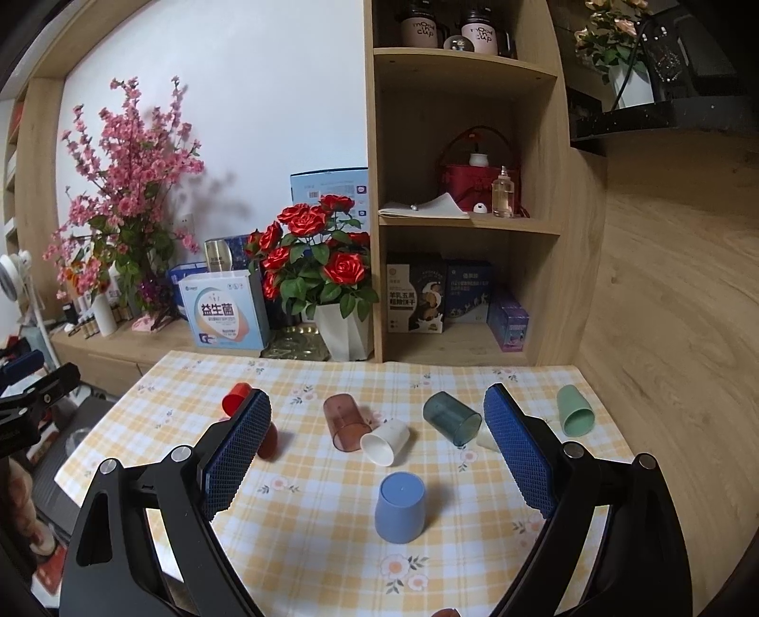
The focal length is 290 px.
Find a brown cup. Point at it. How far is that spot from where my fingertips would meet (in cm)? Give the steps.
Where the fingertips would meet: pixel (377, 396), depth ≈ 12.9 cm
Brown cup: pixel (346, 423), depth ≈ 45.4 cm
Ahead = object depth − fingertip depth = 45.4 − 12.9 = 32.5 cm
Right of the fingertips ≈ -4.7 cm
Down from the fingertips ≈ 13.9 cm
Distance = √(ahead² + right² + down²) = √(32.5² + (-4.7)² + 13.9²) = 35.7 cm
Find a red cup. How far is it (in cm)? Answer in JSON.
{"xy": [236, 390], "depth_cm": 54.0}
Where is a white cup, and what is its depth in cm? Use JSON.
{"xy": [383, 444], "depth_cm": 45.9}
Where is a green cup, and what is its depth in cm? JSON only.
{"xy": [575, 412], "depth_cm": 46.9}
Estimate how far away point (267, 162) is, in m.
0.875
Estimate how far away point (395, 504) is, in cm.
27.7
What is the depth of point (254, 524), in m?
0.328
